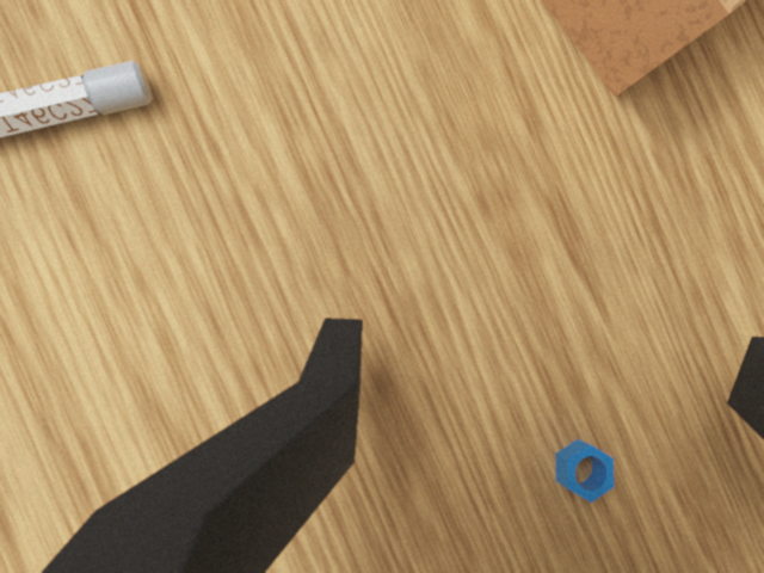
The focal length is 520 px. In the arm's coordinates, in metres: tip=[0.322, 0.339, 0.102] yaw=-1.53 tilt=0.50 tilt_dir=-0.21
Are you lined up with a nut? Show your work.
Nut: pixel (597, 475)
Spot straight below the gripper: (505, 355)
Error right in the picture ≈ 0.025 m
Error up in the picture ≈ -0.031 m
Picture right, in the arm's axes = (cos(yaw), sin(yaw)) = (cos(-1.53), sin(-1.53)) = (0.041, -0.999)
Picture up, in the arm's axes = (-sin(yaw), cos(yaw)) = (0.999, 0.041)
Move = error right × picture right + error up × picture up = 0.025 × (0.041, -0.999) + (-0.031) × (0.999, 0.041) = (-0.030, -0.026) m
Goal = tip + move = (0.322, 0.339) + (-0.030, -0.026) = (0.292, 0.313) m
Distance to move = √((-0.030)² + (-0.026)²) = 0.040 m
Lined up (within 0.02 m)? 0.040 ≥ 0.02, so no
